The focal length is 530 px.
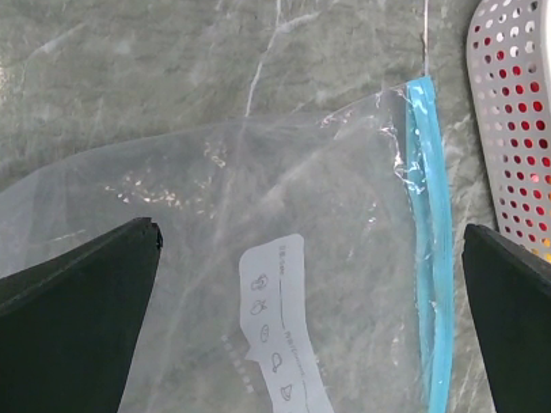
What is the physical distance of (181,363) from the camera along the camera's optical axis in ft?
0.938

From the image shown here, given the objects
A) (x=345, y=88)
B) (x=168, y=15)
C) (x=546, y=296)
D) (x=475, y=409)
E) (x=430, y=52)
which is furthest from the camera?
(x=475, y=409)

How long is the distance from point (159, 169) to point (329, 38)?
123mm

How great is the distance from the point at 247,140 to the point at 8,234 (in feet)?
0.392

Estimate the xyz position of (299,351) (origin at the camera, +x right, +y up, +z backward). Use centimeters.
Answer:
(1.5, -8.3, -31.4)

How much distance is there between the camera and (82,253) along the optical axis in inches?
4.76

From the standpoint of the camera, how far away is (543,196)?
31.7 cm

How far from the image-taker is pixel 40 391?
9.8cm

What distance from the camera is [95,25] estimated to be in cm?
24.5

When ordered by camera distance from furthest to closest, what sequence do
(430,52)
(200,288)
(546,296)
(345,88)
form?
(430,52) → (345,88) → (200,288) → (546,296)

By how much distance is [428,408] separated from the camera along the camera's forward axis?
1.208ft

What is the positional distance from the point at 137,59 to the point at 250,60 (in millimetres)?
59

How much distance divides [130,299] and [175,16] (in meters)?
0.171

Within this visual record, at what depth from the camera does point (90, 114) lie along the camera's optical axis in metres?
0.250

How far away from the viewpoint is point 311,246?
0.314 metres

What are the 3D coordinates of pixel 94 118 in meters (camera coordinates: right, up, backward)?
(-0.083, 0.041, -0.251)

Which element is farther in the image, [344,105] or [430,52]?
[430,52]

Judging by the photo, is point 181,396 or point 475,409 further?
point 475,409

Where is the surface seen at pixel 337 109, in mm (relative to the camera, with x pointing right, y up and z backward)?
(37, 58, -311)

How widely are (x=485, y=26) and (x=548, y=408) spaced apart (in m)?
0.291

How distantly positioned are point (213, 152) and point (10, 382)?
0.651 ft

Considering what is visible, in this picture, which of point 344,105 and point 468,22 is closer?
point 344,105

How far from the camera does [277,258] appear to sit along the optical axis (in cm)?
29.2
